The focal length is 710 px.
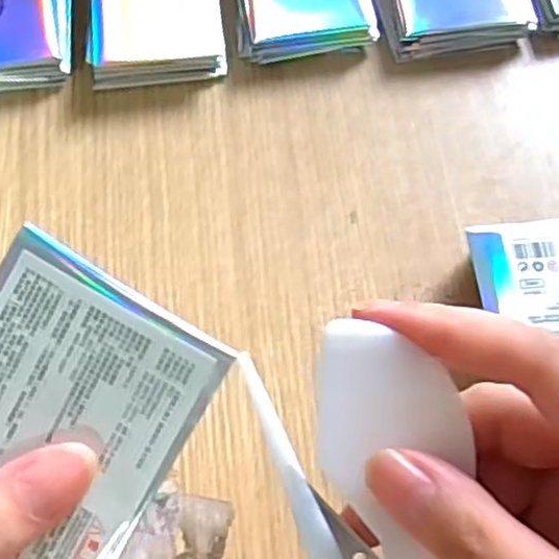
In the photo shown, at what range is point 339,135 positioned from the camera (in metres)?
0.33

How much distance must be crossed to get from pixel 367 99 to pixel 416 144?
0.03 metres

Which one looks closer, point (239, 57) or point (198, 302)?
point (198, 302)

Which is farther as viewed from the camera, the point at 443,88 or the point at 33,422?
the point at 443,88

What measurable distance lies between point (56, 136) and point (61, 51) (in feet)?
0.14

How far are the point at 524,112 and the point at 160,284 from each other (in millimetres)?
190

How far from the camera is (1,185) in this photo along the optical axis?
1.047 feet

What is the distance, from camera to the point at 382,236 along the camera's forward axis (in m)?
0.31

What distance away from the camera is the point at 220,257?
0.30 meters

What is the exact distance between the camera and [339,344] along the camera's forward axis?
0.16 metres

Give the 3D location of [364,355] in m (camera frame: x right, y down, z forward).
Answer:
(0.020, 0.017, 0.164)

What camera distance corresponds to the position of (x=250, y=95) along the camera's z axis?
1.113ft

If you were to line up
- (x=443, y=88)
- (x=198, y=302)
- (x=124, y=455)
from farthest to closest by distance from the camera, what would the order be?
(x=443, y=88)
(x=198, y=302)
(x=124, y=455)

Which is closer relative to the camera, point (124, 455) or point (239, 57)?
point (124, 455)

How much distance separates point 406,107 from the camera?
1.103ft

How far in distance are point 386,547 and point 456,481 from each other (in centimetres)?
2.8

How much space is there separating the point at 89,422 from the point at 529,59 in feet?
0.94

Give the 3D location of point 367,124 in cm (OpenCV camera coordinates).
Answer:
(4.2, -7.3, 33.1)

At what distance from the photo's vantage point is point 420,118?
1.094ft

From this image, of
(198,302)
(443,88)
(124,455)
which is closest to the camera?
(124,455)

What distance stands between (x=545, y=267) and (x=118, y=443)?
0.18m

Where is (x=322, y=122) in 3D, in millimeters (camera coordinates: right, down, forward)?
(20, -74, 332)

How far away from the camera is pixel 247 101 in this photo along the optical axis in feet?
1.11
